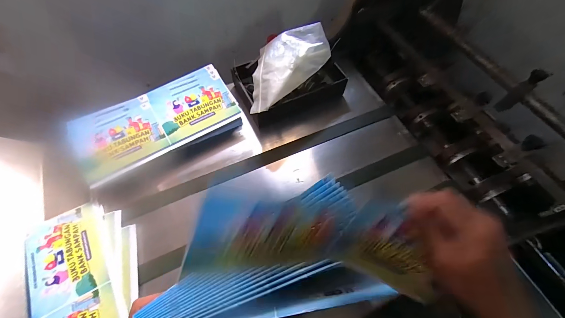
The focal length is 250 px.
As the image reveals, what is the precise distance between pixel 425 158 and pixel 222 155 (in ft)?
1.401

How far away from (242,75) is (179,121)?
0.181 metres

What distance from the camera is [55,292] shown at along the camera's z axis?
0.394 m

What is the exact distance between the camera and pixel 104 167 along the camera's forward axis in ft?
1.516

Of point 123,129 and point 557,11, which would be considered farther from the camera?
point 557,11

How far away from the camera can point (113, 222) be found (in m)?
0.456

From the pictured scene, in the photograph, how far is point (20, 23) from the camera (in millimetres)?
529

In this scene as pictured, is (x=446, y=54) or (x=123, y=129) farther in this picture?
(x=446, y=54)

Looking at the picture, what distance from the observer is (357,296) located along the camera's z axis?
32.3 centimetres

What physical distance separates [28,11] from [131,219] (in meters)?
0.486

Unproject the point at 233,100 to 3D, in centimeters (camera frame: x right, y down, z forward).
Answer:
(-10.5, -12.7, 54.8)

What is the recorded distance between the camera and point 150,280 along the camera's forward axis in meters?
0.431

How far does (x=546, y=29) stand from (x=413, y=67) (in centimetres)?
86.6

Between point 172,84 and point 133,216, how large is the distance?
28.0 cm

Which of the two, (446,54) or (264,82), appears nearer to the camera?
(264,82)

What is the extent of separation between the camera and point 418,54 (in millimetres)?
608

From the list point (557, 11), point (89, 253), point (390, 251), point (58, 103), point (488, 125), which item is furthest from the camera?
point (557, 11)

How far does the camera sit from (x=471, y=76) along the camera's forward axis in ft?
1.794

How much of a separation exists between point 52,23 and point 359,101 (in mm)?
707

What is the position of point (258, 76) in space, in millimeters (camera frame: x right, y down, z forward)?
(-50, -170, 526)

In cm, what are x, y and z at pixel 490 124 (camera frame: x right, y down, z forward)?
(39.1, -6.5, 47.9)

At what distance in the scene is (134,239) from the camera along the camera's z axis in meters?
0.444

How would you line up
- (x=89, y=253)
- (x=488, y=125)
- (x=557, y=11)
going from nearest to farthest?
(x=89, y=253), (x=488, y=125), (x=557, y=11)
